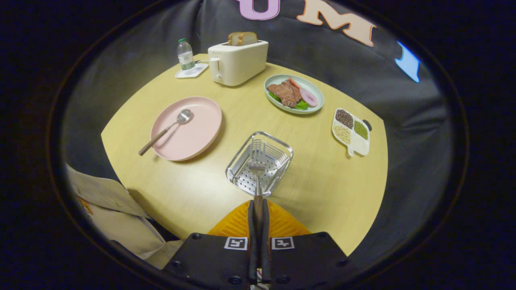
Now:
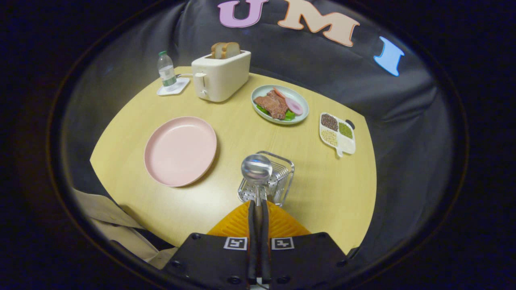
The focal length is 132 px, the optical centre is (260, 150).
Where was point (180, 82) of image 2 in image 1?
[198, 67]
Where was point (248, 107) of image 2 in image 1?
[261, 93]
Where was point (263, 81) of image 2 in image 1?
[279, 71]
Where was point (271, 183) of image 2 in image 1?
[269, 170]
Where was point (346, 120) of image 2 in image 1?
[363, 119]
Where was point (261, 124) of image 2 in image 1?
[271, 111]
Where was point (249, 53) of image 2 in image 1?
[266, 43]
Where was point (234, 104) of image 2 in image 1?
[247, 89]
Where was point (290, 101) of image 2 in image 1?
[304, 92]
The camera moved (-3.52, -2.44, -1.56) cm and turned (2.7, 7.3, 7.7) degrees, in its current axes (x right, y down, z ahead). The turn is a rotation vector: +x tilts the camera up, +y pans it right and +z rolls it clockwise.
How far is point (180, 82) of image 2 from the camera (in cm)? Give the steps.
In image 1: (198, 67)
Lens distortion: too large to triangulate
Depth by eye ≈ 44.8 cm
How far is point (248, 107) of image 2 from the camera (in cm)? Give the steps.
In image 1: (261, 93)
Lens distortion: too large to triangulate
Depth by eye ≈ 42.0 cm
